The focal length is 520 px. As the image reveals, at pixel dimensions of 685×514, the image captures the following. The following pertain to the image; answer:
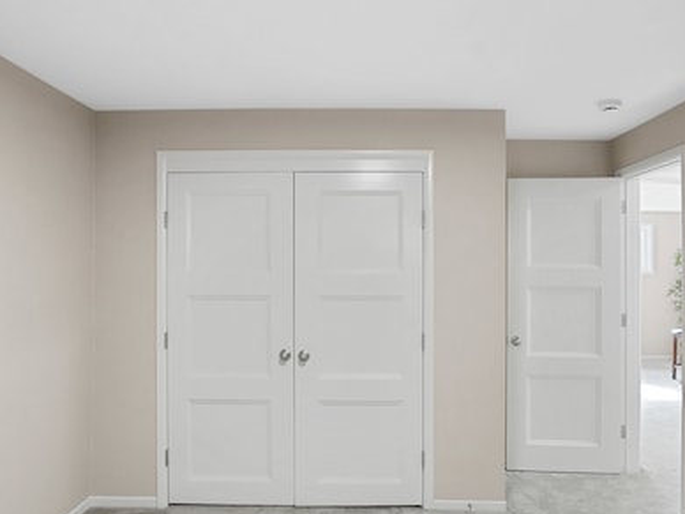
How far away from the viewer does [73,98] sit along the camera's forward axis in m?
2.95

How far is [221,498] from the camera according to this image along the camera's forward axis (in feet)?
10.0

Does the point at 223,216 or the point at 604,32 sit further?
the point at 223,216

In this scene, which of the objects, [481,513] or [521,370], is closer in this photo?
[481,513]

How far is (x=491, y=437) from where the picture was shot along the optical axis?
9.62 ft

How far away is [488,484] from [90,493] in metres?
2.35

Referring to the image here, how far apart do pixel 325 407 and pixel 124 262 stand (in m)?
1.47

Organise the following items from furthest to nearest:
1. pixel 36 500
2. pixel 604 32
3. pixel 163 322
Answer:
pixel 163 322 > pixel 36 500 > pixel 604 32

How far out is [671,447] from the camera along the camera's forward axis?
13.0ft

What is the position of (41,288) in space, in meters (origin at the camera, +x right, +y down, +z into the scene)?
(-1.52, 0.17, 2.69)

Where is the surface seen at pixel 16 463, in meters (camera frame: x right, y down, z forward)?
(-1.53, 0.98, 2.48)

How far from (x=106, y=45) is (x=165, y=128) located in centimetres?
89

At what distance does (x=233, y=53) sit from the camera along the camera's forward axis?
231cm

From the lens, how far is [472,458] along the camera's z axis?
2.95 metres

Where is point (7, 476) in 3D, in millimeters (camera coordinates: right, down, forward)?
(-1539, 1014, 2420)

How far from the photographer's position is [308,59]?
2352 mm

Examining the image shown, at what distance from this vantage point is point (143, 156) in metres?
3.13

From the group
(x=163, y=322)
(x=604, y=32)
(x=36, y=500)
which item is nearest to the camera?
(x=604, y=32)

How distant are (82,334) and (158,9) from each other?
1915 millimetres

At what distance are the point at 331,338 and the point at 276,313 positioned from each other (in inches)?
13.9

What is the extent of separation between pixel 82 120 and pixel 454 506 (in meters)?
3.08

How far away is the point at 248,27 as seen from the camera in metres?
2.06
